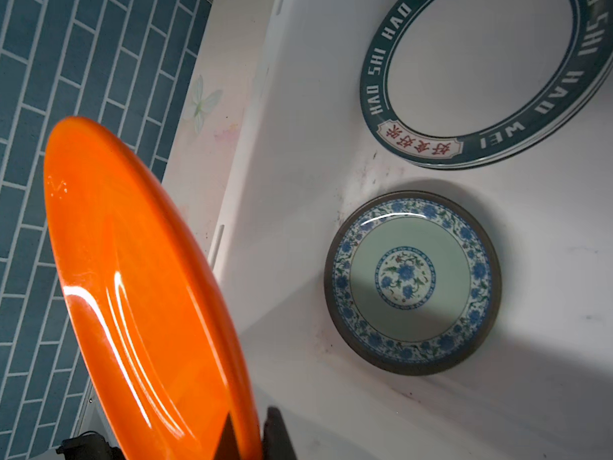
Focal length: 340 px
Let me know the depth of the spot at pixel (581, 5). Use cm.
27.4 cm
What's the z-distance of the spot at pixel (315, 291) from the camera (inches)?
14.5 in
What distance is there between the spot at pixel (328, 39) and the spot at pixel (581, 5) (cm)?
17.4 cm
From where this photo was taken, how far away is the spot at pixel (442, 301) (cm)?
31.3 cm
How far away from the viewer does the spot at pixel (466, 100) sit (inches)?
12.3 in
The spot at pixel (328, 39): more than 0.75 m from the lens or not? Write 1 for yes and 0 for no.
0
